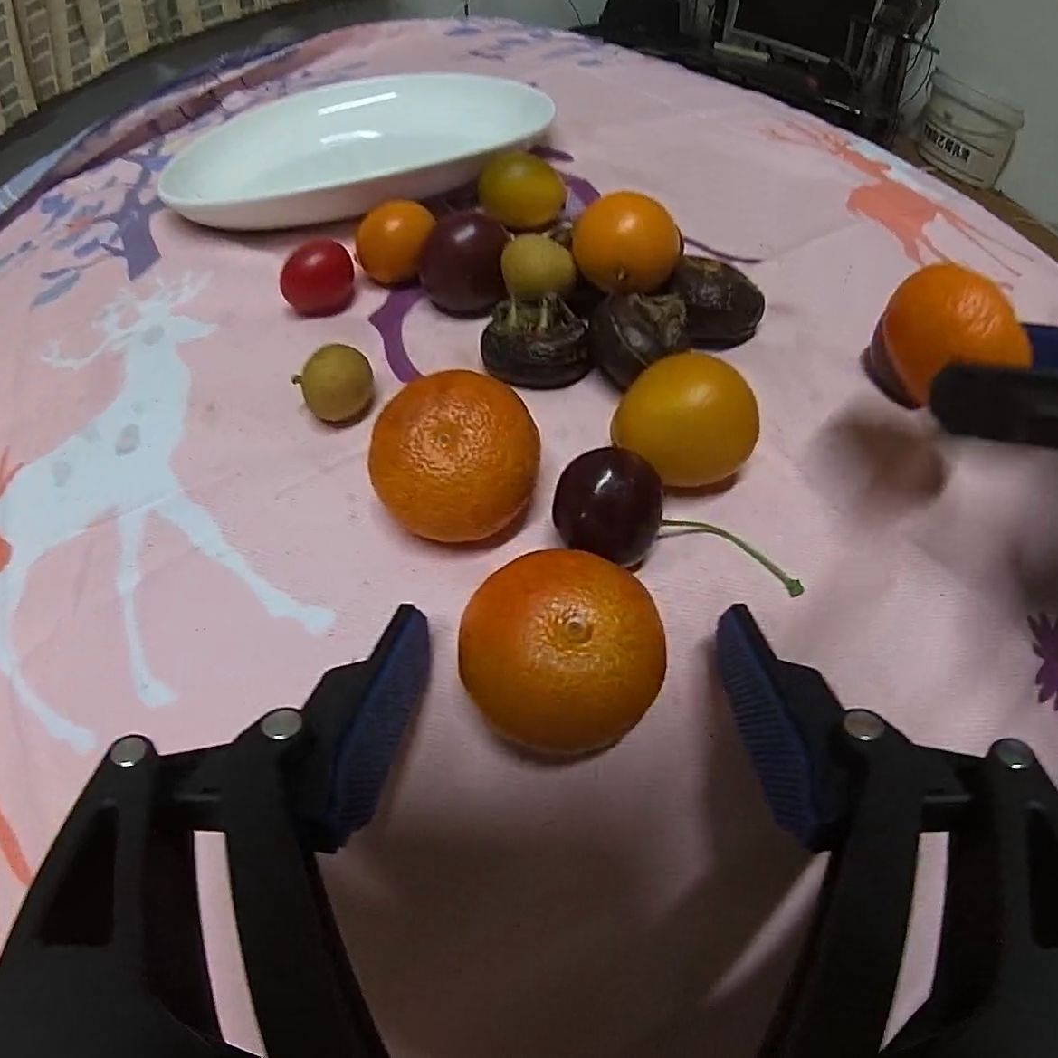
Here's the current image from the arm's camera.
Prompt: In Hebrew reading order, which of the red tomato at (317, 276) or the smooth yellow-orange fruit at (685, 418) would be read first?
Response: the smooth yellow-orange fruit

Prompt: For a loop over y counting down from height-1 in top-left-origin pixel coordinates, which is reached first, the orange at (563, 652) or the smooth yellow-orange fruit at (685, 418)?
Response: the orange

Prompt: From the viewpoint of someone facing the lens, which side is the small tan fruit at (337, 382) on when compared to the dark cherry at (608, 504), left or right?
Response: right

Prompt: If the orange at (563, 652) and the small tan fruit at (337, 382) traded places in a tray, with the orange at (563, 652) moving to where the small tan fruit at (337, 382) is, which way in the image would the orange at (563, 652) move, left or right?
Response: left

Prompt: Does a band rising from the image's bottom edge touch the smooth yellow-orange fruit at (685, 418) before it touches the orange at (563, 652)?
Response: no

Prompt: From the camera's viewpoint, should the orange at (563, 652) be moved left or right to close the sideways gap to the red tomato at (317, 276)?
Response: left

